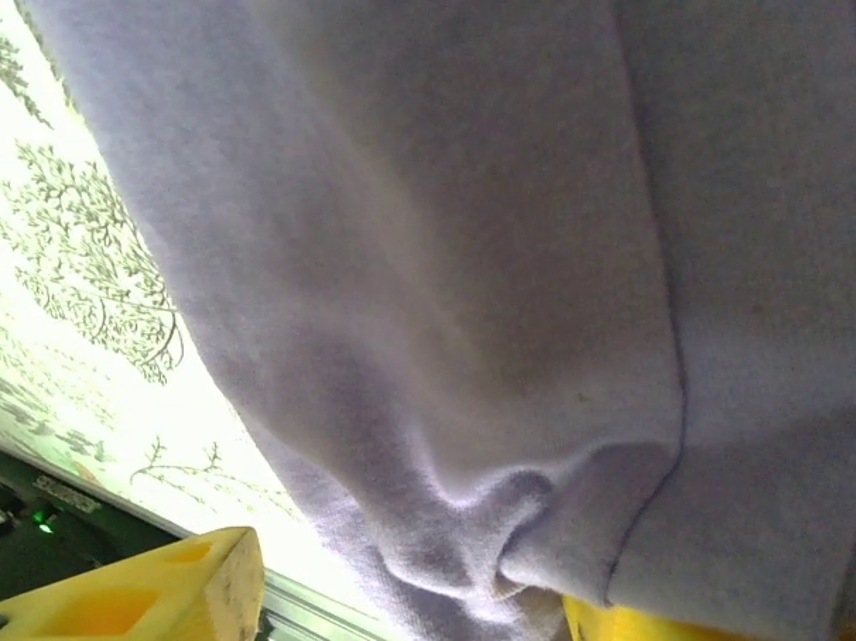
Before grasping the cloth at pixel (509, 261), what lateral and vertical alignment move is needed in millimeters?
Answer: right by 9 mm / up by 54 mm
